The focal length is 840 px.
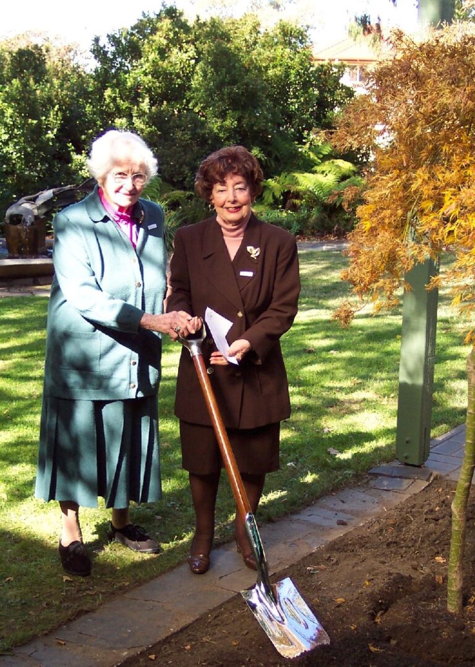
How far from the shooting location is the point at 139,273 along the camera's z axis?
3852 mm

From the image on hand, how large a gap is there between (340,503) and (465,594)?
1.30m

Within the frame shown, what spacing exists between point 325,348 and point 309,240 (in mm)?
9816

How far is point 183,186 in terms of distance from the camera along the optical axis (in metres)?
21.3

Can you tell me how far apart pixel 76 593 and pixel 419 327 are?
8.54 ft

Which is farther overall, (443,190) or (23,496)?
(23,496)

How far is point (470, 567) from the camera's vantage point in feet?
12.5

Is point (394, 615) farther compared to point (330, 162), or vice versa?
point (330, 162)

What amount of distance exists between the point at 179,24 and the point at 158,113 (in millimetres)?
2845

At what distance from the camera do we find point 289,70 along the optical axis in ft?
75.2

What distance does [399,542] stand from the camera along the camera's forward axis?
162 inches

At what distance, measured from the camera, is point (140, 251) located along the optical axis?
3883 mm

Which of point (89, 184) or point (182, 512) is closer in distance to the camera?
point (182, 512)

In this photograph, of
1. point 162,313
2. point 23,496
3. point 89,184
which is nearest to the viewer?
point 162,313

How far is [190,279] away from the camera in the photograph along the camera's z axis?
390 cm

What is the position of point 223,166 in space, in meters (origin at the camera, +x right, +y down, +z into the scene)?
(-0.06, -0.73, 3.69)

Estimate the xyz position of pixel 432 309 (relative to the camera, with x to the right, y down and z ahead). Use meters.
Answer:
(1.18, -0.14, 5.12)

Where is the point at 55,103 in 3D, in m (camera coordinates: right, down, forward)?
(-4.59, -5.81, 21.25)

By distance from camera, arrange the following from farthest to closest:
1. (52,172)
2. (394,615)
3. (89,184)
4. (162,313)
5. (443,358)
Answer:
(52,172) → (89,184) → (443,358) → (162,313) → (394,615)

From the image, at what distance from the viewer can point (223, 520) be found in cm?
456

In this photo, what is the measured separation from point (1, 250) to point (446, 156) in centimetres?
1398

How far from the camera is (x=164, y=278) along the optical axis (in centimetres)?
397

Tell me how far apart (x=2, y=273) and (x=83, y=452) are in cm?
890
